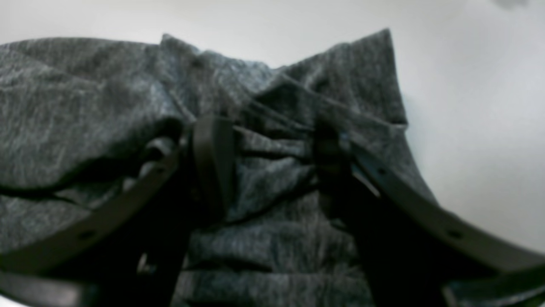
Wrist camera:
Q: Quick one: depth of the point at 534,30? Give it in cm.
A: 16.0
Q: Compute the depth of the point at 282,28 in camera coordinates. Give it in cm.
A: 15.5
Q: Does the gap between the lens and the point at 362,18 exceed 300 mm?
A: no
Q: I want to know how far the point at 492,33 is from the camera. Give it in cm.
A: 15.9
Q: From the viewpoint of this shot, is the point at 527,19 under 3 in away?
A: no
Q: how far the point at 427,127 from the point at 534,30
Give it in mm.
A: 115
